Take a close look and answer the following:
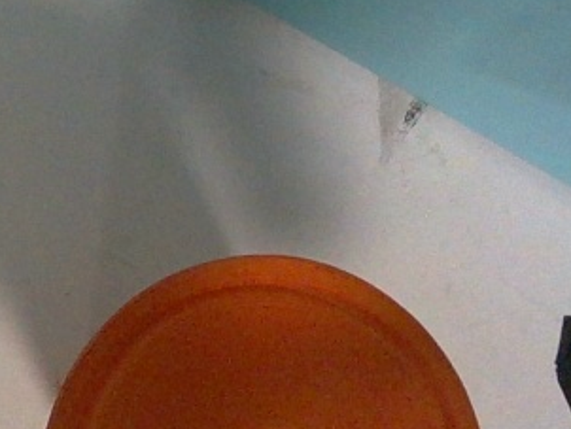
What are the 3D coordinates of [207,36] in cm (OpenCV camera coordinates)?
(-1.9, -4.2, 17.7)

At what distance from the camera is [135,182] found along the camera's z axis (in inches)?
6.53

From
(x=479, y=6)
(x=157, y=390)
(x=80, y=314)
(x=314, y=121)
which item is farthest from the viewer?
(x=314, y=121)

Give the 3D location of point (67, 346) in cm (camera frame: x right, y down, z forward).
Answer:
(-4.6, 2.8, 15.6)

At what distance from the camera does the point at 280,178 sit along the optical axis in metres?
0.174

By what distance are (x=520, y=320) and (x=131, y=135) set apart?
97 millimetres

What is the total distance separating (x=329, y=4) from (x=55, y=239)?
7.7 cm

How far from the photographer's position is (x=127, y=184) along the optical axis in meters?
0.165

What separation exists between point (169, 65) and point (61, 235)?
0.154ft

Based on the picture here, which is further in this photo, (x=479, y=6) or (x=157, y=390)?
(x=479, y=6)

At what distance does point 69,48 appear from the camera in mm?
168

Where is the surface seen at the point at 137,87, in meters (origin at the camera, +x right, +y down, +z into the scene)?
(-0.034, -0.029, 0.170)

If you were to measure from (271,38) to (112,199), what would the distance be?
0.054 m

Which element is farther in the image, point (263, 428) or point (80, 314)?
point (80, 314)

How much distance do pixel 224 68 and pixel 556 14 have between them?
0.246ft

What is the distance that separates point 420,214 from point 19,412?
0.099m

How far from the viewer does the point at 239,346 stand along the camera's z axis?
0.272 ft

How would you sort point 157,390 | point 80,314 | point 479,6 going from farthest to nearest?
point 80,314 → point 479,6 → point 157,390

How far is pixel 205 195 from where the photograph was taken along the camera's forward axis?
0.169 metres

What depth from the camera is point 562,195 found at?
188 mm

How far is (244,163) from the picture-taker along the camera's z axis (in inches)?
6.80

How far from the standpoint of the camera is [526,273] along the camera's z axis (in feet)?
0.596

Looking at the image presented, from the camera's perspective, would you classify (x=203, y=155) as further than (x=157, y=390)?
Yes
